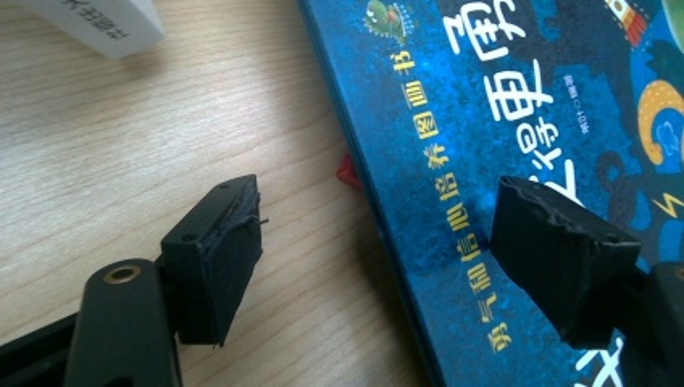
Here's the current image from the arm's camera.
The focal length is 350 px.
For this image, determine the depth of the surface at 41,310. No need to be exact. 0.09 meters from the camera.
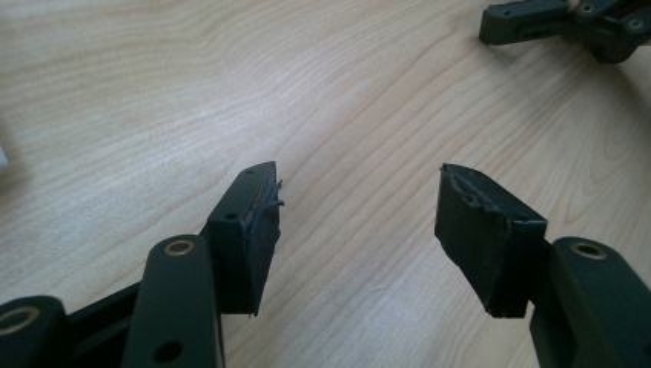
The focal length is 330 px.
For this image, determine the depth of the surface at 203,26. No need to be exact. 0.13 meters from the camera.
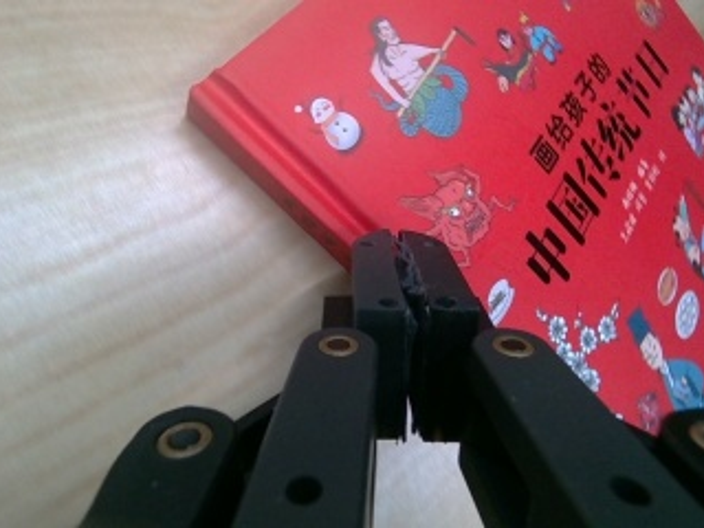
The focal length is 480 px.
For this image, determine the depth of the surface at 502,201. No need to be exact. 0.12 meters from the camera.
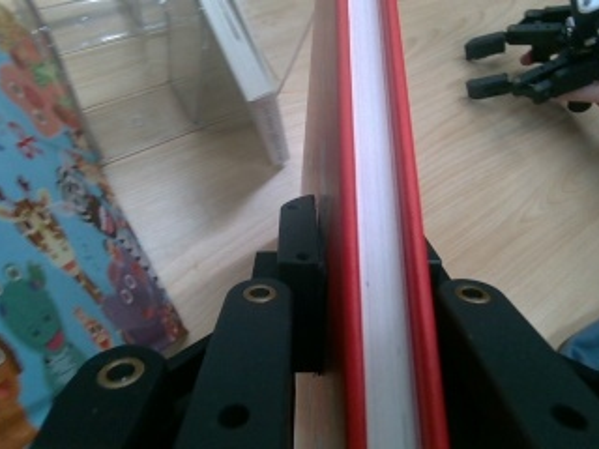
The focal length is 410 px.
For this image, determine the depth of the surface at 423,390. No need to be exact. 0.06 meters from the camera.
